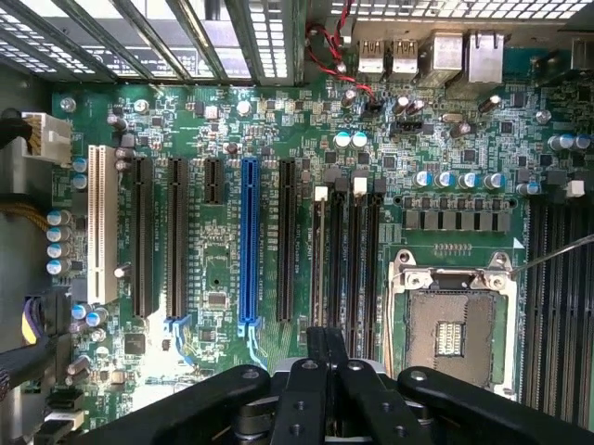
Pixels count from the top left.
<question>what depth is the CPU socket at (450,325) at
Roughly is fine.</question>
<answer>210 millimetres.</answer>
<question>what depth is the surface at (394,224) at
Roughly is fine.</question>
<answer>210 millimetres.</answer>
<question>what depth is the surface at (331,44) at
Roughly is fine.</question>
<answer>176 millimetres.</answer>
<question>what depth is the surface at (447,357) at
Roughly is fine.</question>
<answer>210 millimetres.</answer>
